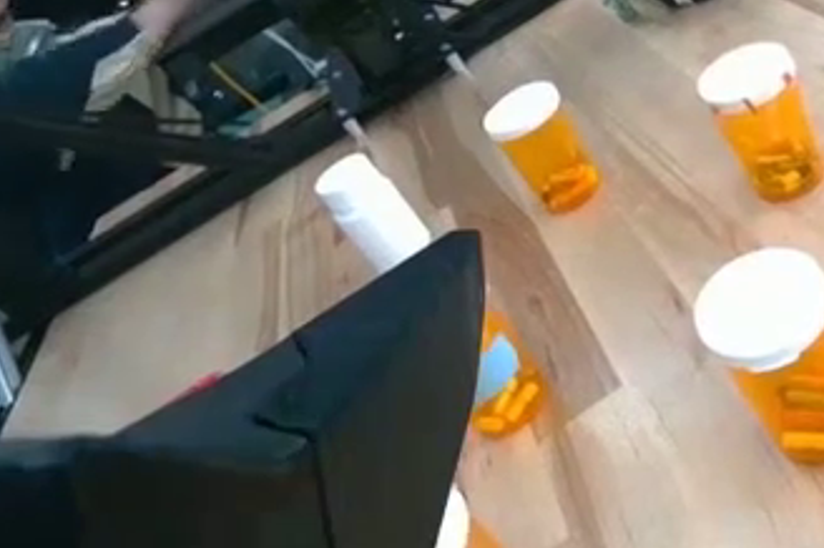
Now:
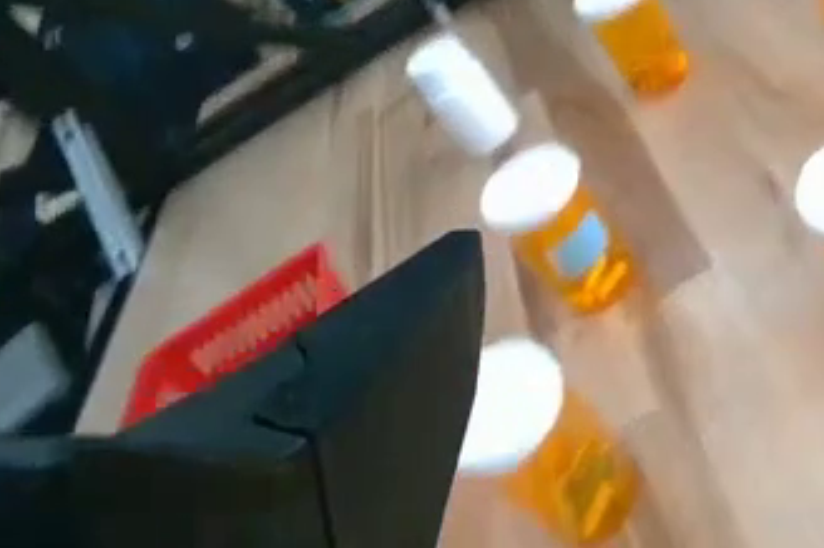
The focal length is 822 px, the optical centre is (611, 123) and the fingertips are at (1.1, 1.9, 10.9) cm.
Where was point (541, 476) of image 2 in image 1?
out of view
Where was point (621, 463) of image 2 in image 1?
out of view
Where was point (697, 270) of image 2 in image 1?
[606, 390]
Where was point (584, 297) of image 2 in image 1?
[493, 422]
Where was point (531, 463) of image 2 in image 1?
out of view
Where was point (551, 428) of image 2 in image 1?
out of view
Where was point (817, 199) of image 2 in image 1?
[715, 321]
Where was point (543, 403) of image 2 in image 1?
[449, 542]
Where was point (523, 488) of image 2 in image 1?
out of view
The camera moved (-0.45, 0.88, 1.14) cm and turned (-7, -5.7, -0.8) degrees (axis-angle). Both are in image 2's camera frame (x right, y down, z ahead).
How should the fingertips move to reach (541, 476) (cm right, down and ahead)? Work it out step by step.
Same point in image 1: out of view, so can't triangulate
Depth by eye: about 25.5 cm
Right of the camera = (x - centre x) * depth / focal length = (541 - 611) * 25.5 / 822 = -2.2 cm
Down from the camera = (y - centre y) * depth / focal length = (476 - 123) * 25.5 / 822 = 11.0 cm
Offset = (right, down, depth) - fingertips = (-2.2, 11.0, 25.5) - (1.1, 1.9, 10.9) = (-3.3, 9.1, 14.6) cm
Between the fingers? no
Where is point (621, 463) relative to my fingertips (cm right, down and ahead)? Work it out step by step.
Same point in image 1: out of view, so can't triangulate
Depth by eye: about 28.8 cm
Right of the camera = (x - centre x) * depth / focal length = (621 - 611) * 28.8 / 822 = 0.4 cm
Down from the camera = (y - centre y) * depth / focal length = (463 - 123) * 28.8 / 822 = 11.9 cm
Offset = (right, down, depth) - fingertips = (0.4, 11.9, 28.8) - (1.1, 1.9, 10.9) = (-0.7, 10.0, 17.9) cm
Between the fingers? no
